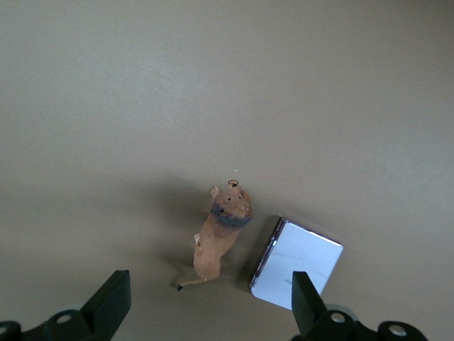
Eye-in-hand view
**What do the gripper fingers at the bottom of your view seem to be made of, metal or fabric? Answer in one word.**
Metal

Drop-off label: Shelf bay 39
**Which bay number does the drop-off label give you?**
Bay 39

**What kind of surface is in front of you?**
It is a plain, smooth, greyish surface with little on it.

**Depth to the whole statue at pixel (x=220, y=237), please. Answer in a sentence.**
It's 227 mm away.

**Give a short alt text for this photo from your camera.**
Toy animal beside a shiny flat object

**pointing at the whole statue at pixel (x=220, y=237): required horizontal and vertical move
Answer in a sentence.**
I'd say 3 mm to the right and 4 mm up.

